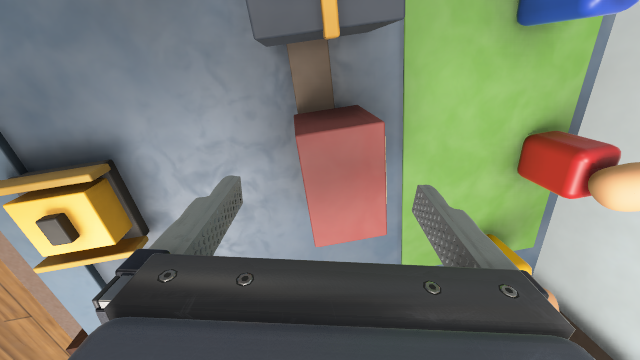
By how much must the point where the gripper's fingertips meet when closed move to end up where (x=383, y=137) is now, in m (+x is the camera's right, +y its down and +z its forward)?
(0.045, -0.042, 0.035)

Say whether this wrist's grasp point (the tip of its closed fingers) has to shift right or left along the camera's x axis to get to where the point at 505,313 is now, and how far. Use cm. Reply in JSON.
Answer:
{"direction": "right", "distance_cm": 4.0}

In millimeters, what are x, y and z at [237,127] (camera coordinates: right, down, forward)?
(-92, -58, 281)

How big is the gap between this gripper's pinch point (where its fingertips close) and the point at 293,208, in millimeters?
176

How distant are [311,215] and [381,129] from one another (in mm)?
93

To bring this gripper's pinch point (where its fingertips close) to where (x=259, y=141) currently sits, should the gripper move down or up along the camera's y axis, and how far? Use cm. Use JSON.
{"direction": "up", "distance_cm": 5.3}

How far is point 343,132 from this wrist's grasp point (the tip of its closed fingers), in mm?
56

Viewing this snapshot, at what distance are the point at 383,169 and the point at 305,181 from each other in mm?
66

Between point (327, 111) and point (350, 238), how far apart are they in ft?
0.418

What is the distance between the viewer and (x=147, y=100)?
0.259 meters

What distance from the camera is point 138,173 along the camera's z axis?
0.290 metres

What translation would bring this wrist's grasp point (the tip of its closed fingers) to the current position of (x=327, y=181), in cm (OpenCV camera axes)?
(0.1, -0.8, 4.6)

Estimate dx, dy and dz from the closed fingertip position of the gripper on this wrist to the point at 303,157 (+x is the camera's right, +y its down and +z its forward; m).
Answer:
(-0.018, -0.027, 0.035)

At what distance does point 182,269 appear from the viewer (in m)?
0.070

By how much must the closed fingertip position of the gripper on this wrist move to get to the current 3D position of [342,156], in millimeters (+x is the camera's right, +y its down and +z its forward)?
(13, -28, 38)

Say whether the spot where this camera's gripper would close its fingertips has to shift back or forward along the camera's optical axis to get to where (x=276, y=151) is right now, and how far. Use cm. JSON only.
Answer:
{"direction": "forward", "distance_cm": 13.4}

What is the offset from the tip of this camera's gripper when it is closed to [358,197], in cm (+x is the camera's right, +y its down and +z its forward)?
(2.8, 0.6, 5.6)

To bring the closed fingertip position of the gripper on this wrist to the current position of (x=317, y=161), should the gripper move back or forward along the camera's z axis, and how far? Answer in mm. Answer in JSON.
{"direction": "forward", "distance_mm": 38}

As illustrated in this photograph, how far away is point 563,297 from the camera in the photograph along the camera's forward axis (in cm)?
89.7

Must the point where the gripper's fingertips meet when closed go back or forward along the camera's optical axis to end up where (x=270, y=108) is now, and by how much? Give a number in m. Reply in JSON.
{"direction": "forward", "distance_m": 0.113}
